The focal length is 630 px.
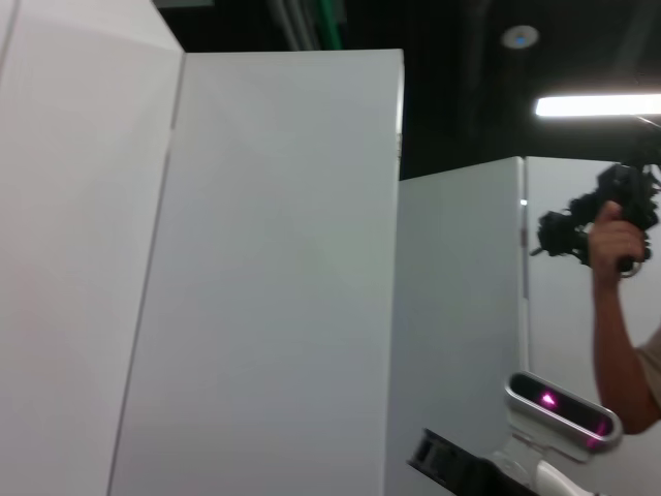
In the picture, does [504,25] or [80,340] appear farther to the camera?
[504,25]

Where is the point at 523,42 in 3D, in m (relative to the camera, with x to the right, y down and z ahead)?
(1.191, -1.245, 3.790)

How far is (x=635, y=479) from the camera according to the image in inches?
47.53

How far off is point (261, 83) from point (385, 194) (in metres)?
0.32

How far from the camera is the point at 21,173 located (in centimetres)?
74.5

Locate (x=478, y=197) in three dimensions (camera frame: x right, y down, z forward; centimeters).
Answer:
(37.6, -12.9, 152.7)

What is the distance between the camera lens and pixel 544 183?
4.825 feet

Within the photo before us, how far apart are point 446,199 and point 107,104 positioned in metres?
0.90

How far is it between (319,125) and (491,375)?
26.16 inches

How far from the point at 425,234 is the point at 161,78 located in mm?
761

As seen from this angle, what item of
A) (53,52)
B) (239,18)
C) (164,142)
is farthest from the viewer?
(239,18)

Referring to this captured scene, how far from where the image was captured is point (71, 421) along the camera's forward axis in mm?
846

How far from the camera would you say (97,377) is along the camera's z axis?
0.91 meters

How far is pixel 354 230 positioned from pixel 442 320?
536 mm

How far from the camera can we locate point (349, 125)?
3.546ft

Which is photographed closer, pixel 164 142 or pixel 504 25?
pixel 164 142

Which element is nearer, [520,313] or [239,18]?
[520,313]

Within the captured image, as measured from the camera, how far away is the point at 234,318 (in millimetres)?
1005

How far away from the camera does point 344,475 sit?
0.91 meters

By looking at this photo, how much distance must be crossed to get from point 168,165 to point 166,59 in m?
0.20

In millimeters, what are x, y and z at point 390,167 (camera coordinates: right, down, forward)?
(113, -139, 1050)

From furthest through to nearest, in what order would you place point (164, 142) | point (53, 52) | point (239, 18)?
point (239, 18), point (164, 142), point (53, 52)

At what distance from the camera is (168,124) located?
1132mm
